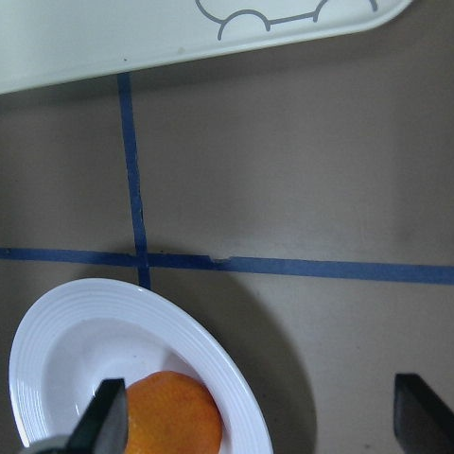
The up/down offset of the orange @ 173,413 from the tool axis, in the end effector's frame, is 6.0 cm down.
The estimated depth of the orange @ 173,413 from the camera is 25.7 cm.
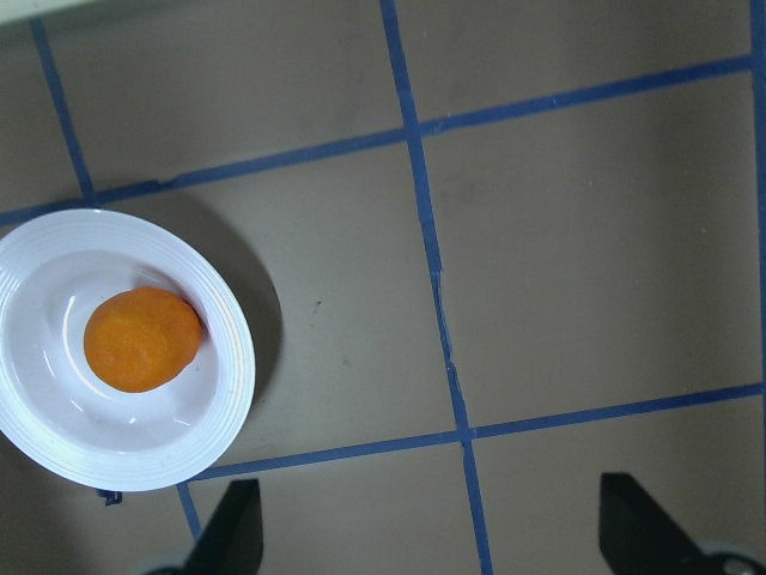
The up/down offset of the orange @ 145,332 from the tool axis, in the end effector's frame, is 0.9 cm up.
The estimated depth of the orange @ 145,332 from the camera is 36.7 cm.
